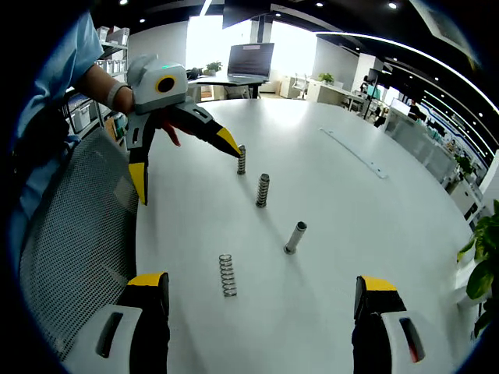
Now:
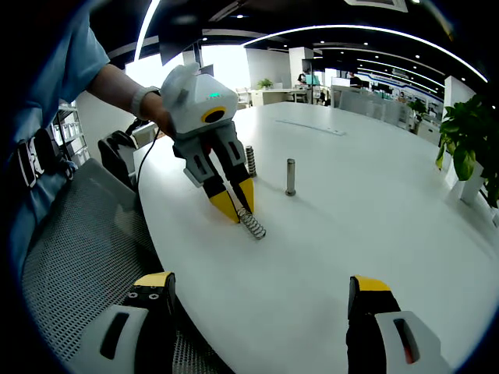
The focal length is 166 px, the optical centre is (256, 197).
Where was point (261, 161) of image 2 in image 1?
[281, 183]
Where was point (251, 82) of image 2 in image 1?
[313, 71]
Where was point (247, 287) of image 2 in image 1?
[198, 332]
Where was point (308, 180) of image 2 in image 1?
[318, 236]
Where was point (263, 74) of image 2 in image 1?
[328, 68]
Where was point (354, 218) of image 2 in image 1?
[337, 307]
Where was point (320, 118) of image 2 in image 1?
[366, 141]
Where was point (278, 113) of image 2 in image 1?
[327, 119]
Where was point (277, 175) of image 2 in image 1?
[287, 214]
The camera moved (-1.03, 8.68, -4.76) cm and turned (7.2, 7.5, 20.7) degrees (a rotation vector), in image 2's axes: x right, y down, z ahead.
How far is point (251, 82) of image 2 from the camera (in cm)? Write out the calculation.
Match in image 1: (313, 71)
Lens distortion: too large to triangulate
Depth by eye ~ 364.5 cm
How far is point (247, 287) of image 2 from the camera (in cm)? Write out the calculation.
Match in image 1: (198, 332)
Lens distortion: too large to triangulate
Depth by eye ~ 15.0 cm
